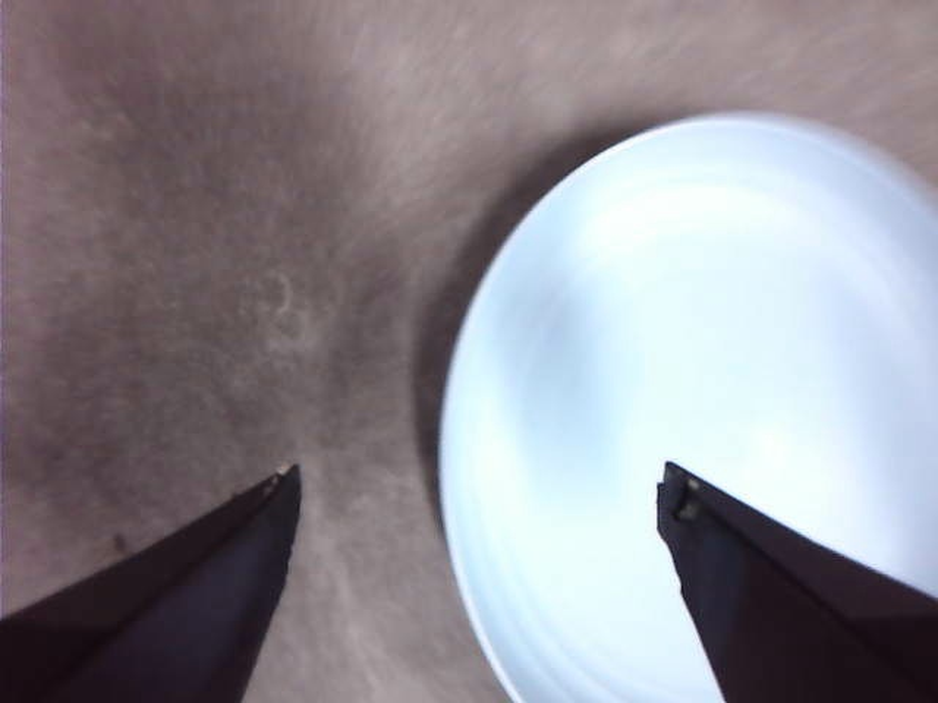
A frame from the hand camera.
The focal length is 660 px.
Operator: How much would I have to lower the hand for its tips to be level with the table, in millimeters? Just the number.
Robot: 61
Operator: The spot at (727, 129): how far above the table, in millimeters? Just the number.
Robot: 25
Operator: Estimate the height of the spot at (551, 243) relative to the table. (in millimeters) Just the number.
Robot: 17
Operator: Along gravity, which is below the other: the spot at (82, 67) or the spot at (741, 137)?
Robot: spot at (82, 67)
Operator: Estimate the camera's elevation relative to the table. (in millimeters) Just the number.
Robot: 191
